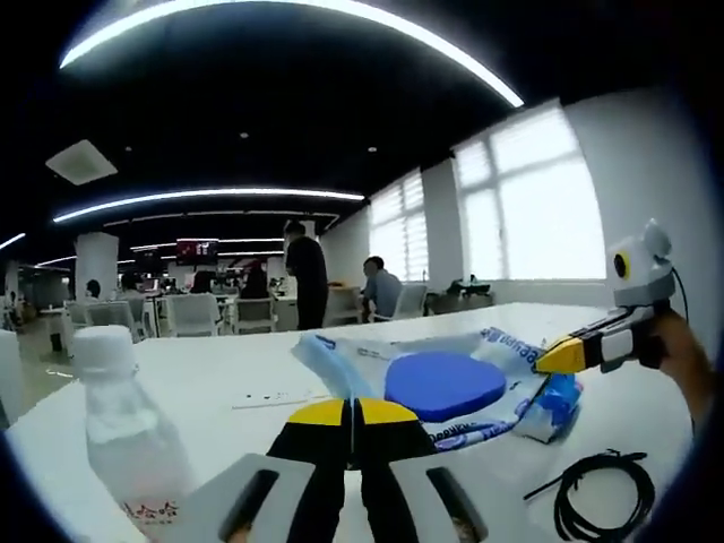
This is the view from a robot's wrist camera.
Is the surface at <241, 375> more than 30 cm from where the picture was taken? yes
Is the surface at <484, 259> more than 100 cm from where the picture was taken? yes
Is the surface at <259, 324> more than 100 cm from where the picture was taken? yes
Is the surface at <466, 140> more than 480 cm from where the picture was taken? no
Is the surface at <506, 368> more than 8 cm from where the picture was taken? yes
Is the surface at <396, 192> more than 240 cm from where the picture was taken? yes
